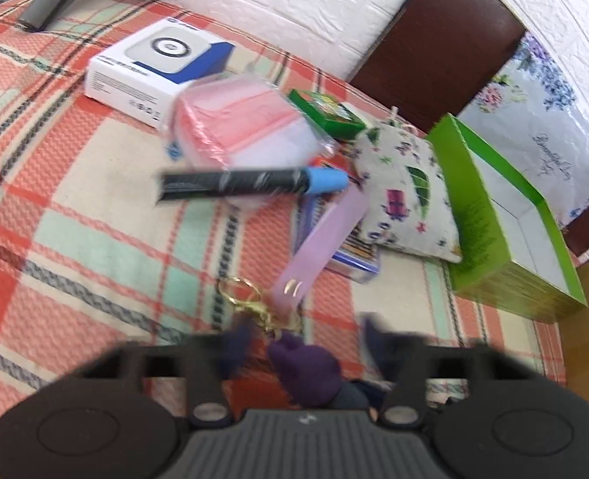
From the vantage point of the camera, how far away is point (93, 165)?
163 mm

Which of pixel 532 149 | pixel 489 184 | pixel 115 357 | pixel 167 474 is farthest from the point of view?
pixel 532 149

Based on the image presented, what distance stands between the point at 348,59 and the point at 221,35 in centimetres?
18.6

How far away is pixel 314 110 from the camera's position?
27.1 centimetres

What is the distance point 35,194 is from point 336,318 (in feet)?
0.634

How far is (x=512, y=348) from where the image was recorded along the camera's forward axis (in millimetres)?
268

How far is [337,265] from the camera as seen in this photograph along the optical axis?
0.678 feet

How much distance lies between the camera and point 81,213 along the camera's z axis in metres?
0.146

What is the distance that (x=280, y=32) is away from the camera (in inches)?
15.01

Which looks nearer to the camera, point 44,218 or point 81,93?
point 44,218

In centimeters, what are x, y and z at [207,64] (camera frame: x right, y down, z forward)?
(-6.7, -13.4, 21.5)

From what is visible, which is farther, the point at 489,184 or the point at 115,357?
the point at 489,184

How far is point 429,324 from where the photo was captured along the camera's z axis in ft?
0.747

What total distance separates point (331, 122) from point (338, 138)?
22 mm

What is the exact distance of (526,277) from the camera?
231 millimetres

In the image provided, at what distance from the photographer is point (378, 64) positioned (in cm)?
39.5

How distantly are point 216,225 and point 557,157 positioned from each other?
2.055 ft

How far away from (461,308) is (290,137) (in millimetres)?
208

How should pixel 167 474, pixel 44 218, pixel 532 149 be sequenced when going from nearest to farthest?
pixel 167 474 < pixel 44 218 < pixel 532 149

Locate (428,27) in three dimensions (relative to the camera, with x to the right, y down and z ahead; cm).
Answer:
(17.6, -28.5, 33.8)

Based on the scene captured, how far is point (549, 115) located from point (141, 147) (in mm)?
587

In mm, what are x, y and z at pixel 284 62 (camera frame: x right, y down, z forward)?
(-14, -214, 351)

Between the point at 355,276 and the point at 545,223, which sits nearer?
the point at 355,276
